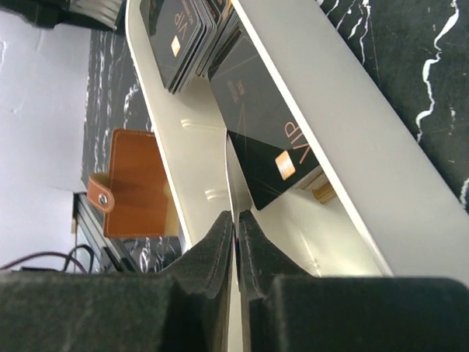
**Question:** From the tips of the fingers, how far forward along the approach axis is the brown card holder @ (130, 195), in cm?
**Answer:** 11 centimeters

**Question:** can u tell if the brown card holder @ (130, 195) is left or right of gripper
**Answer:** Left

